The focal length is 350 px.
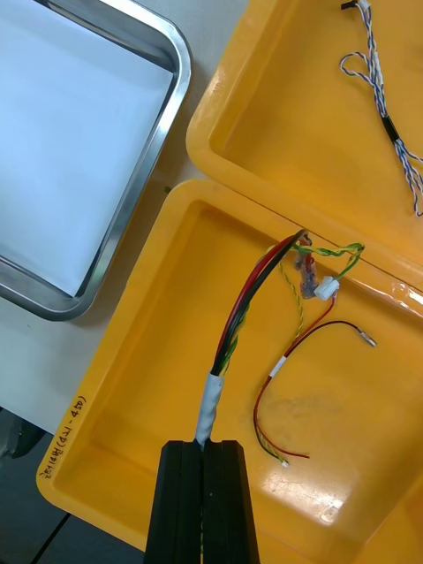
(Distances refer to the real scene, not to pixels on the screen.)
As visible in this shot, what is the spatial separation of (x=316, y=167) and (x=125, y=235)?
174 mm

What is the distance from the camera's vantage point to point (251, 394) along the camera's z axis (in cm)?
33.2

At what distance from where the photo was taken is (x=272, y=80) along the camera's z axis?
0.907 feet

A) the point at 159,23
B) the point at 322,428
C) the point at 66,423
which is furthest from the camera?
the point at 322,428

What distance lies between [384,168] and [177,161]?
0.170m

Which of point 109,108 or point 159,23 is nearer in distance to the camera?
point 159,23

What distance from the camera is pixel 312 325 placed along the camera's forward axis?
314mm

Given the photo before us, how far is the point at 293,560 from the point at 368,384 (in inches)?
7.99

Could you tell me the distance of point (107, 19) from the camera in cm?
26.6

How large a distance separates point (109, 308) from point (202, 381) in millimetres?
113

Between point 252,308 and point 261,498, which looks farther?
point 261,498

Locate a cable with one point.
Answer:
(237,327)

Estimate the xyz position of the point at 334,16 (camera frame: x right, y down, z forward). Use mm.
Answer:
(93, -201, 263)

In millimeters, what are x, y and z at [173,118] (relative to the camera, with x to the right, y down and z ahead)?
(-29, -123, 261)

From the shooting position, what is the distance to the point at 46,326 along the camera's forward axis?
13.45 inches

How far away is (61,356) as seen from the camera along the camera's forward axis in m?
0.347

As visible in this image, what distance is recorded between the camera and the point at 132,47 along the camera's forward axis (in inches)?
10.91

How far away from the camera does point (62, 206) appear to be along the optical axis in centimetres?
31.0
